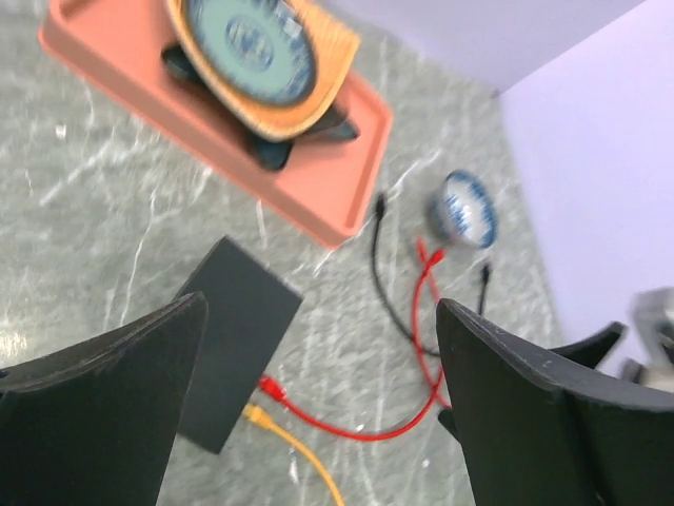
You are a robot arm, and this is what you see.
1. Tell me the sideways offset of the orange tray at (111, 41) relative to the end effector. Measure in mm. Just the number. Count right as positive.
-206
2. How far must I push the gripper forward so the fingertips line up with the red plug at (268, 384) (mm)? Just the number.
66
3. Looking at the image, how far left or right of the fingertips is the red plug at (268, 384) (mm)? Just the number. Count right as positive.
-56
4. Tell me how much farther the gripper must advance to line up with the orange tray. Measure in mm. Just the number.
309
